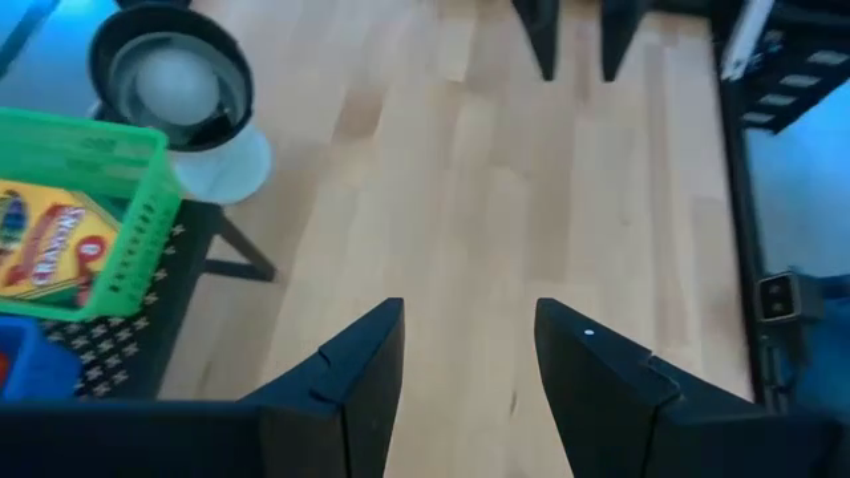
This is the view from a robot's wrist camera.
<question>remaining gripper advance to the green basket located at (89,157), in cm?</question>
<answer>16.4 cm</answer>
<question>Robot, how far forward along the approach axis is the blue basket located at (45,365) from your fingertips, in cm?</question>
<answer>9.5 cm</answer>
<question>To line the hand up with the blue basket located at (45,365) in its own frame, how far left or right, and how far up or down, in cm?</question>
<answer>21.6 cm left, 8.4 cm down</answer>
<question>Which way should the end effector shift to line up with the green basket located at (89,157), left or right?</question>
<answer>left</answer>
